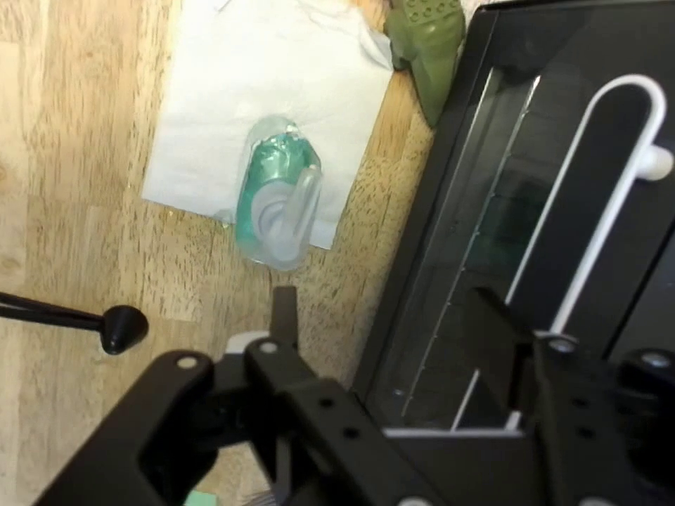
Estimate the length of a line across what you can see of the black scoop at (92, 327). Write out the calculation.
True span ≈ 10.8 cm
Opposite edges: (3, 318), (147, 333)
Apparent span = √((147 − 3)² + (333 − 318)²) = 145 px
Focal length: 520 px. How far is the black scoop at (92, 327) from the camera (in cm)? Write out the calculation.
Distance from the camera = focal length × true span ÷ apparent span = 520 × 10.8 ÷ 145 = 38.7 cm
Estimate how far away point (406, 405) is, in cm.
37.0
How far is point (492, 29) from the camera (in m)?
0.309
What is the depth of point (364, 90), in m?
0.354
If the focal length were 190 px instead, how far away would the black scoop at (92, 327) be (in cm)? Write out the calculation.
Distance from the camera = focal length × true span ÷ apparent span = 190 × 10.8 ÷ 145 = 14.2 cm
